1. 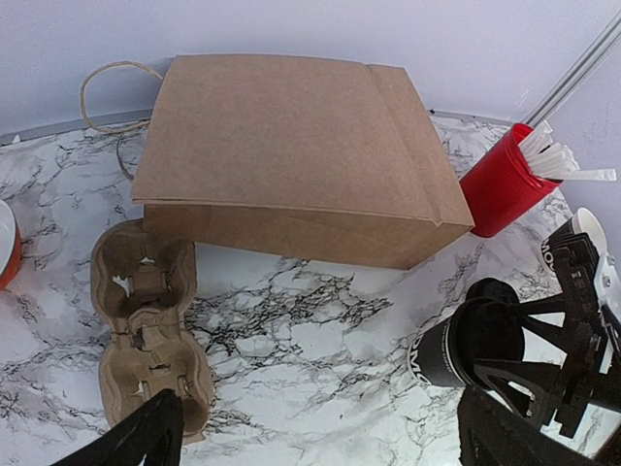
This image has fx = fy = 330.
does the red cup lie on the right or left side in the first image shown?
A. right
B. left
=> A
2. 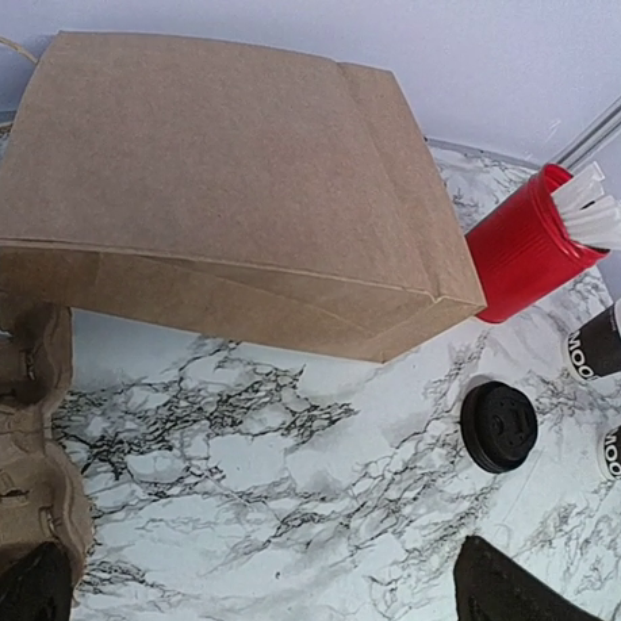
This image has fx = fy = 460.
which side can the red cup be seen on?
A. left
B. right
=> B
